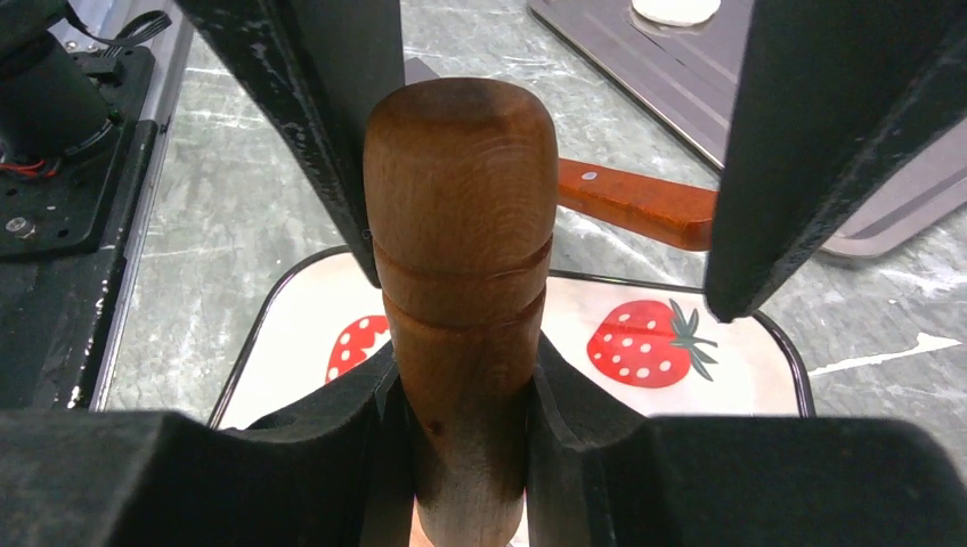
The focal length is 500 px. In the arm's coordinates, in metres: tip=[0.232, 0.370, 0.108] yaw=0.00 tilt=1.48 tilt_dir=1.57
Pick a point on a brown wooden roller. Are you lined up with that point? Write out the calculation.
Brown wooden roller: at (461, 145)
Where the gripper would land if lowered vertically: (481, 434)
Gap right in the image ≈ 0.003 m
Gap up in the image ≈ -0.023 m (measured parallel to the ground, though from here the point appears above the landing spot)
Image right, in the arm's axes = (cos(yaw), sin(yaw)) = (cos(0.00), sin(0.00)) = (1.000, 0.000)
Image up, in the arm's axes = (-sin(yaw), cos(yaw)) = (0.000, 1.000)
Move = gap right × image right + gap up × image up = 0.003 × (1.000, 0.000) + (-0.023) × (0.000, 1.000) = (0.003, -0.023) m
Goal = tip + move = (0.232, 0.370) + (0.003, -0.023) = (0.235, 0.347) m
Length of the move = √(0.003² + (-0.023)²) = 0.023 m
Lined up (within 0.02 m)? 0.023 ≥ 0.02, so no
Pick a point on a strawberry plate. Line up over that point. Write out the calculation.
Strawberry plate: at (676, 364)
Where the gripper would land if lowered vertically: (481, 434)
Gap right in the image ≈ 0.097 m
Gap up in the image ≈ 0.033 m
Image right, in the arm's axes = (cos(yaw), sin(yaw)) = (cos(0.00), sin(0.00)) = (1.000, 0.000)
Image up, in the arm's axes = (-sin(yaw), cos(yaw)) = (0.000, 1.000)
Move = gap right × image right + gap up × image up = 0.097 × (1.000, 0.000) + 0.033 × (0.000, 1.000) = (0.097, 0.033) m
Goal = tip + move = (0.232, 0.370) + (0.097, 0.033) = (0.329, 0.403) m
Length of the move = √(0.097² + 0.033²) = 0.102 m
Lined up before moving (within 0.02 m)? 0.102 ≥ 0.02, so no
